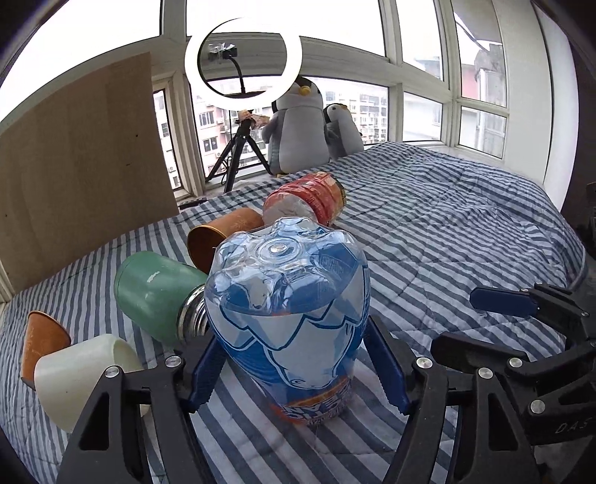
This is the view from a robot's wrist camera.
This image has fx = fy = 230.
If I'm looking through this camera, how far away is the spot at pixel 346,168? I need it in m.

0.575m

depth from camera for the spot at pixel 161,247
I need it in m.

0.327m

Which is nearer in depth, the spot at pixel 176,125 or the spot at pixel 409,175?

The spot at pixel 176,125

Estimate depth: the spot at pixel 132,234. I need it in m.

0.365m

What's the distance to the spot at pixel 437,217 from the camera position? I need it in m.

0.340m

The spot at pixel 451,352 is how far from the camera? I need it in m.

0.088m

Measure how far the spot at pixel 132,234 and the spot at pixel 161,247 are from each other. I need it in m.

0.114m

